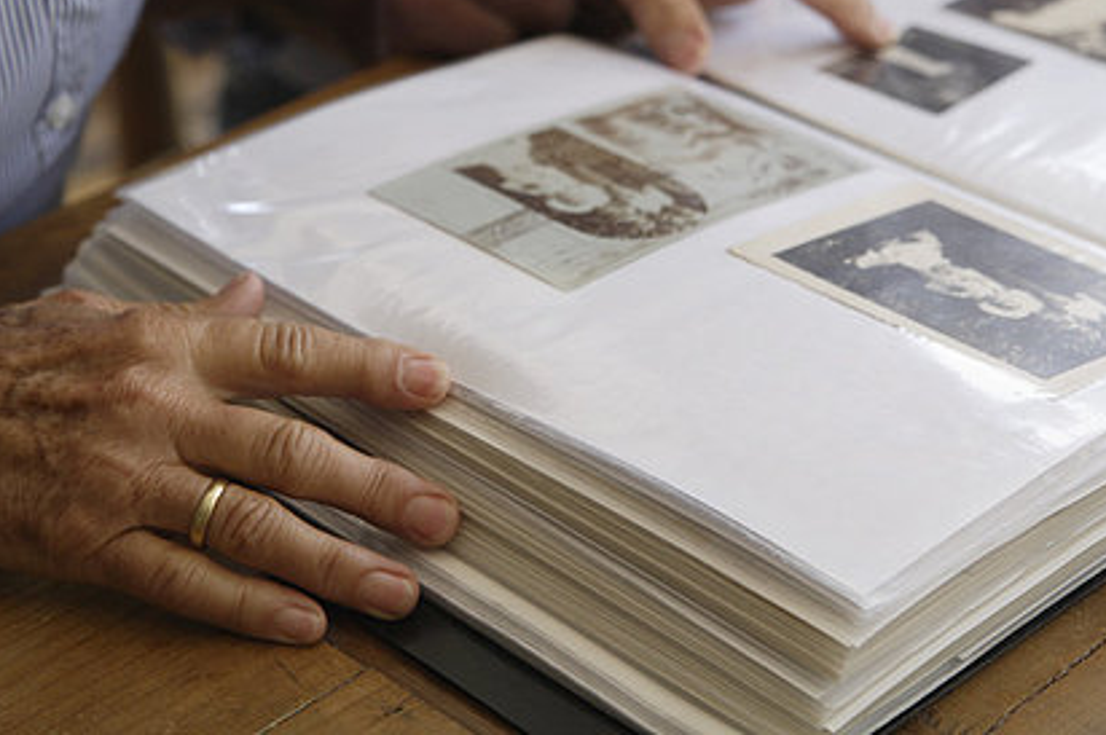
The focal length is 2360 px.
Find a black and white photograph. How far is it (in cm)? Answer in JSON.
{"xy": [610, 186], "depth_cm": 72.5}
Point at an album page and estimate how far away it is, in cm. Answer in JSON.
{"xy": [728, 307], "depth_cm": 66.0}
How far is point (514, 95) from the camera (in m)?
0.798
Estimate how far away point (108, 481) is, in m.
0.628
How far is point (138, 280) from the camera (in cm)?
72.7
